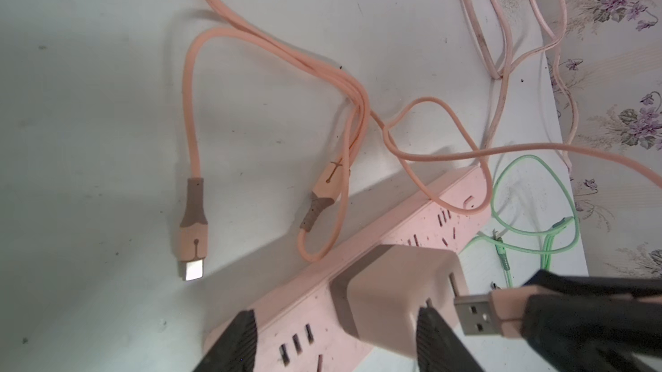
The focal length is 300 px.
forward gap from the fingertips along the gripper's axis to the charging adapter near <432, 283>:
1.9cm
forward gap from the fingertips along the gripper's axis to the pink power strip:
1.5cm
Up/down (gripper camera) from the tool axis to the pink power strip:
down
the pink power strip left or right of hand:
left
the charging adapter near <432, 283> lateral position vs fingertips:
right: 3.5cm
